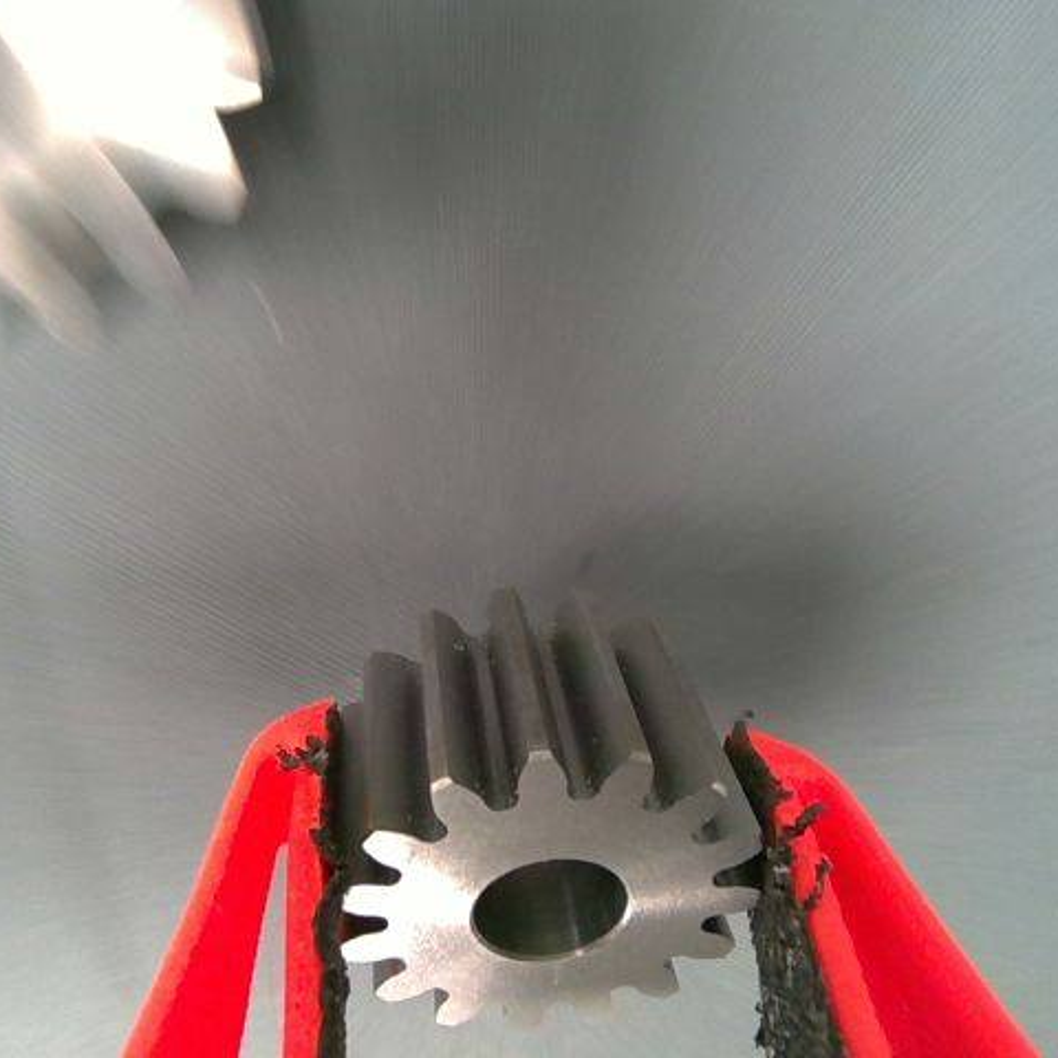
width check, the larger gear vs 2 centimetres: is it wider
(A) Yes
(B) No

(A) Yes

How far does the camera sit from the larger gear?
(A) 7.4 centimetres
(B) 15.3 centimetres

(A) 7.4 centimetres

